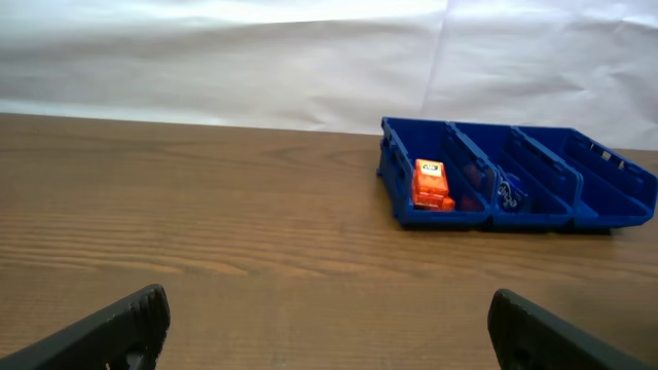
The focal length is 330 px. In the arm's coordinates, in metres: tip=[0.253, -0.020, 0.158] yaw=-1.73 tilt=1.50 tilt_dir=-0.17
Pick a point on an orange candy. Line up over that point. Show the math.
Orange candy: at (432, 185)
Spot straight below the gripper: below the image
Error right in the image: about 0.127 m
Error up in the image: about 0.291 m
Image right, in the arm's axes = (cos(yaw), sin(yaw)) = (cos(-1.73), sin(-1.73)) = (-0.159, -0.987)
Image up, in the arm's axes = (-sin(yaw), cos(yaw)) = (0.987, -0.159)
Move = error right * image right + error up * image up = 0.127 * (-0.159, -0.987) + 0.291 * (0.987, -0.159) = (0.267, -0.172) m
New position = tip + move = (0.253, -0.020) + (0.267, -0.172) = (0.520, -0.192) m
Length of the move = sqrt(0.267^2 + (-0.172)^2) = 0.318 m
Lined up to begin with (within 0.02 m)? 0.318 >= 0.02, so no
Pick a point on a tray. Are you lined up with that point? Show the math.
Tray: at (535, 218)
Spot straight below the gripper: below the image
Error right in the image: about 0.242 m
Error up in the image: about 0.259 m
Image right, in the arm's axes = (cos(yaw), sin(yaw)) = (cos(-1.73), sin(-1.73)) = (-0.159, -0.987)
Image up, in the arm's axes = (-sin(yaw), cos(yaw)) = (0.987, -0.159)
Move = error right * image right + error up * image up = 0.242 * (-0.159, -0.987) + 0.259 * (0.987, -0.159) = (0.217, -0.280) m
New position = tip + move = (0.253, -0.020) + (0.217, -0.280) = (0.470, -0.300) m
Length of the move = sqrt(0.217^2 + (-0.280)^2) = 0.354 m
Lined up (within 0.02 m)? 0.354 >= 0.02, so no
